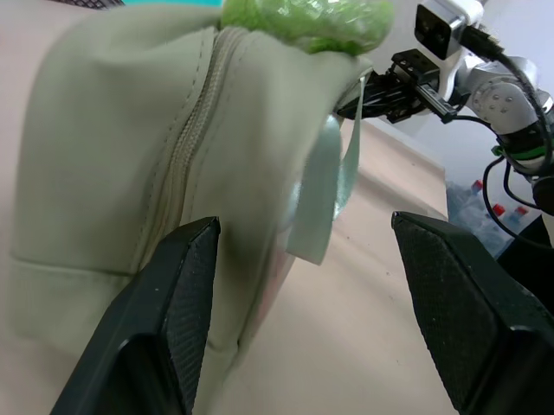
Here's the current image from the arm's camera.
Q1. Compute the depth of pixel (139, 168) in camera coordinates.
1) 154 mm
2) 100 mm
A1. 2

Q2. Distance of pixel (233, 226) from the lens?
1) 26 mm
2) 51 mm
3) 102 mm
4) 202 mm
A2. 3

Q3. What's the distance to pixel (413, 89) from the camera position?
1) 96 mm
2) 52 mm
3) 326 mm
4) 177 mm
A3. 3

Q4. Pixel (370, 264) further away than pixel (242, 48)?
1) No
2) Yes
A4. 2

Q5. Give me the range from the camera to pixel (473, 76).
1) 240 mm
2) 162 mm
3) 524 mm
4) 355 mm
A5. 4

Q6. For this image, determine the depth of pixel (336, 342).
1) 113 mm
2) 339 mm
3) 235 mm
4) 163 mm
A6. 3

